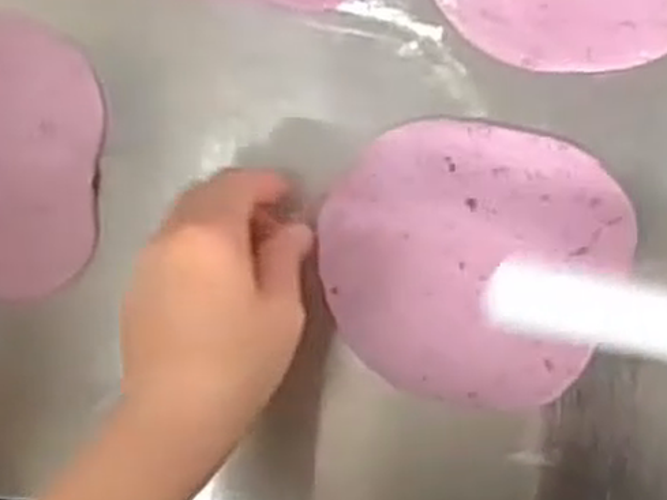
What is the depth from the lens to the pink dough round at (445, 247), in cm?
49.5
